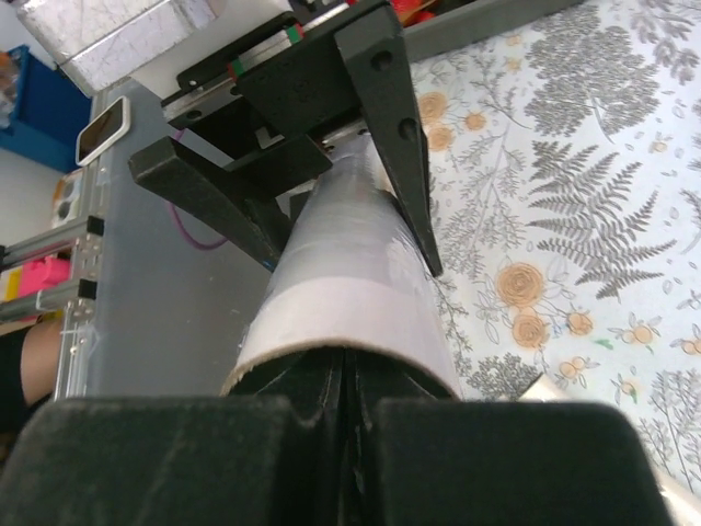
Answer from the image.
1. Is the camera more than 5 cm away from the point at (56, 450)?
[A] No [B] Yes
A
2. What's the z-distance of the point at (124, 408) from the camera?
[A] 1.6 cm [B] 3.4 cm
B
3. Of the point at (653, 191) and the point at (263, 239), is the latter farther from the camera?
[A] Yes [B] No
B
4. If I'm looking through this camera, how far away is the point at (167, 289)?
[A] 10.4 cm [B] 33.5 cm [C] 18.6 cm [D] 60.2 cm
D
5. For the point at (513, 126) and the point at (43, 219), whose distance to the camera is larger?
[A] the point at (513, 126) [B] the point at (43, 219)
B
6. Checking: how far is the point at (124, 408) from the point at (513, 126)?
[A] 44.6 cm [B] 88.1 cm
A
